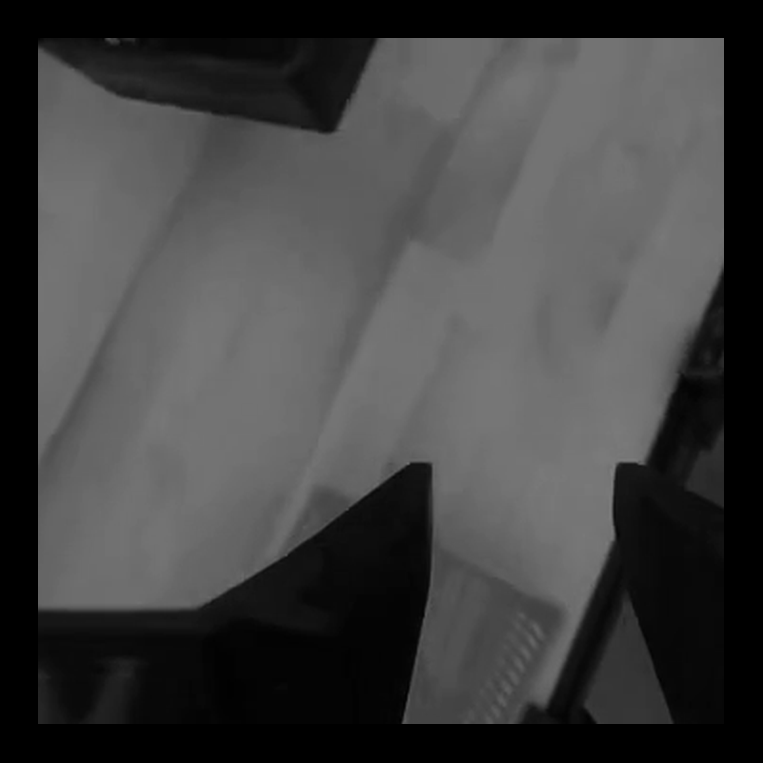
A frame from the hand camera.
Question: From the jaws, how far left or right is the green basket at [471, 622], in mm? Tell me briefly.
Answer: It comes to 13 millimeters left.

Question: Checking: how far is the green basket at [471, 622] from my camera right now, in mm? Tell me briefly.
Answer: Maybe 380 millimeters.

